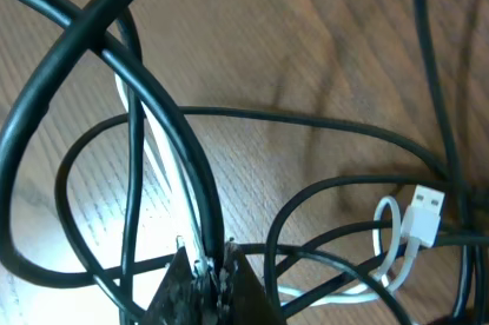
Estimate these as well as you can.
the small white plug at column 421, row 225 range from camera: 0.159 m
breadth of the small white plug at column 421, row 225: 0.015 m
